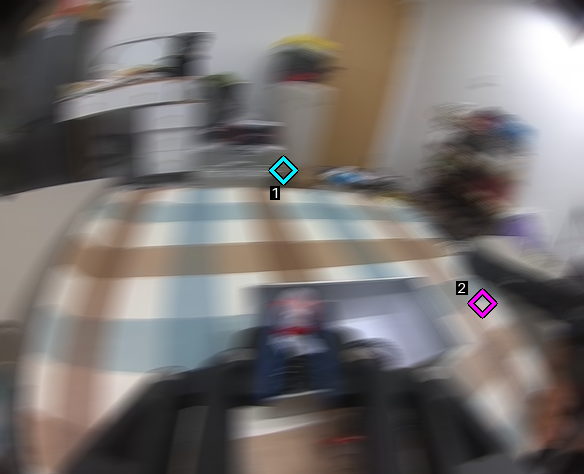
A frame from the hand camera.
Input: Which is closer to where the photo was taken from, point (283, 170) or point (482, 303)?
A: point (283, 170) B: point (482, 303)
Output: B
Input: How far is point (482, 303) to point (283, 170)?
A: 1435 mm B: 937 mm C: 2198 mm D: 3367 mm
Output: A
